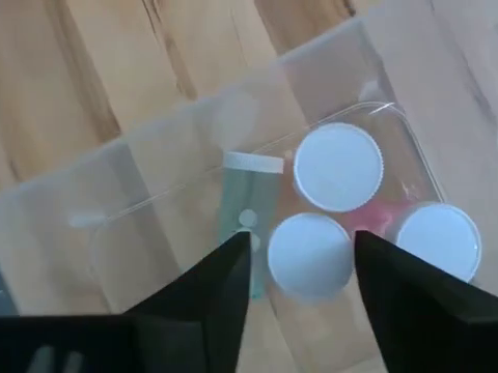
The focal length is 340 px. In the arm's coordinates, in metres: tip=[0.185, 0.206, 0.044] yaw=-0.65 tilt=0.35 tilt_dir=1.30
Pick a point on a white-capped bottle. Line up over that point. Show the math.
White-capped bottle: pixel (307, 257)
Going straight down, the gripper lands at: (308, 244)
Gap right in the picture ≈ 0.000 m
Gap up in the picture ≈ -0.001 m
Picture right, in the arm's axes = (cos(yaw), sin(yaw)) = (cos(-0.65), sin(-0.65)) = (0.796, -0.605)
Picture up, in the arm's axes = (-sin(yaw), cos(yaw)) = (0.605, 0.796)
Move = gap right * picture right + gap up * picture up = 0.000 * (0.796, -0.605) + (-0.001) * (0.605, 0.796) = (-0.001, -0.001) m
Goal = tip + move = (0.185, 0.206) + (-0.001, -0.001) = (0.184, 0.205) m
Distance to move = sqrt((-0.001)^2 + (-0.001)^2) = 0.001 m
Already lined up (within 0.02 m)? 0.001 < 0.02, so yes
